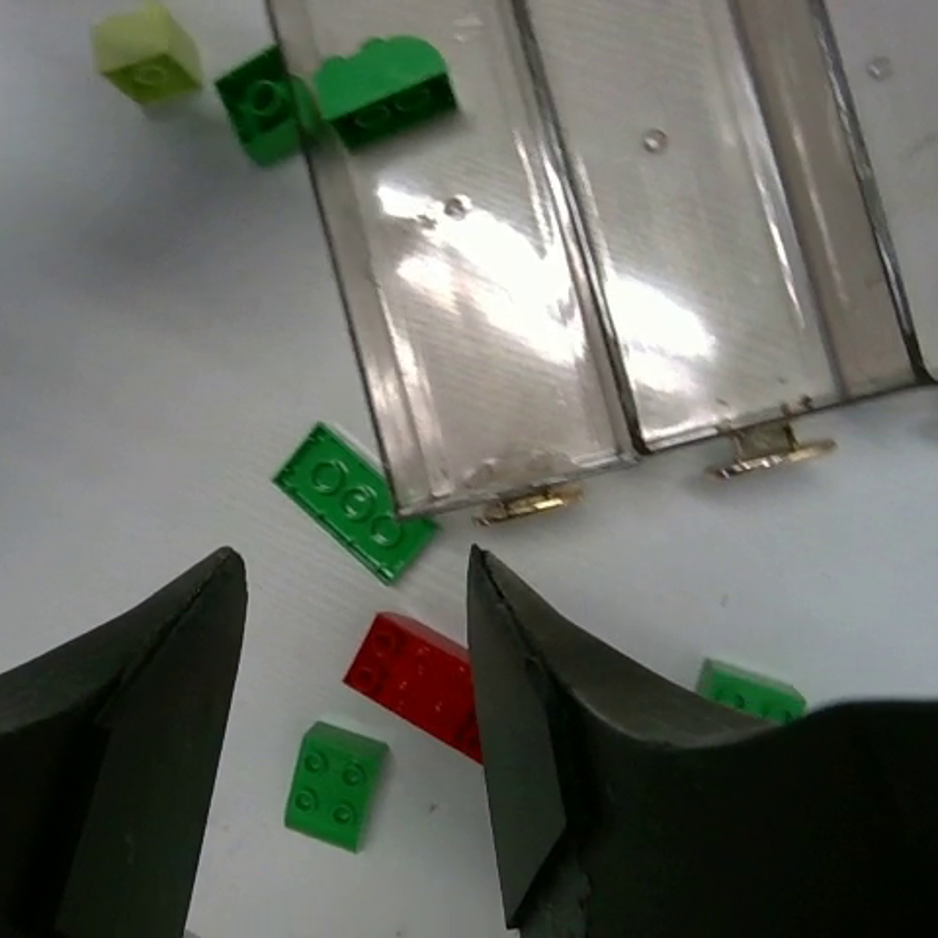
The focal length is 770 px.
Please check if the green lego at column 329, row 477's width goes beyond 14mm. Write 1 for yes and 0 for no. 1
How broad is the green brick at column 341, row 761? About 33mm.
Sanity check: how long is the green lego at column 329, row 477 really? About 65mm.
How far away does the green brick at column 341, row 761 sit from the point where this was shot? About 301mm.
